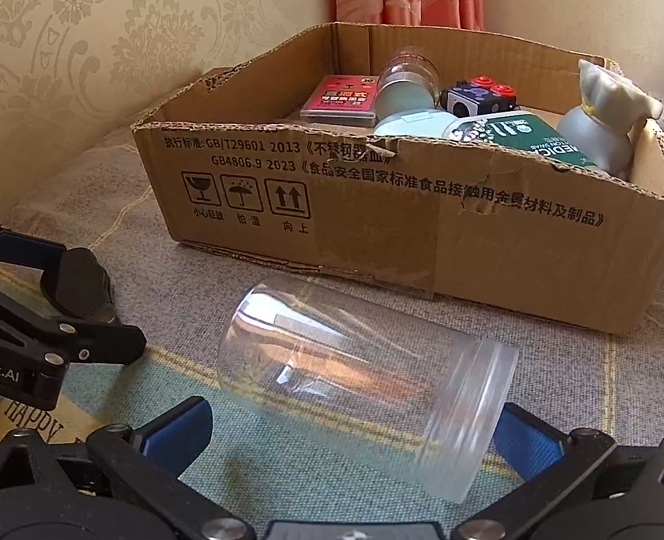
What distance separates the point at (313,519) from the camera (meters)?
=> It's about 0.135 meters away.
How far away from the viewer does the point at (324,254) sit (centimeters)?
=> 20.8 centimeters from the camera.
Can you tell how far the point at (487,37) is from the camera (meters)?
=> 0.319 meters.
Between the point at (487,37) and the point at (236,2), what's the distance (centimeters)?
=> Somewhere around 40.1 centimeters.
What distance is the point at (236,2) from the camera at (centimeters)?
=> 54.3 centimeters or so.
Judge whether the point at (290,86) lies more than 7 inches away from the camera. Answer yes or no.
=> yes
